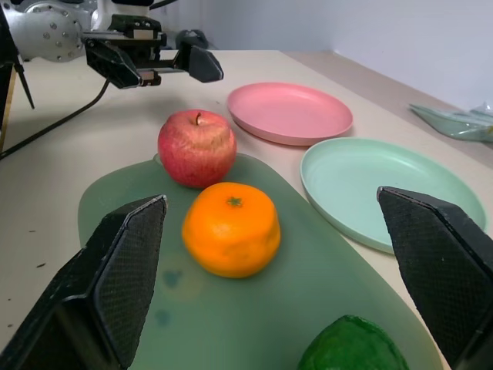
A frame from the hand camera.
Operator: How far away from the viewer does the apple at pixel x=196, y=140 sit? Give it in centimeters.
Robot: 27.3 cm.
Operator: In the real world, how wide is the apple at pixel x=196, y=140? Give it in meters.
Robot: 0.074 m.
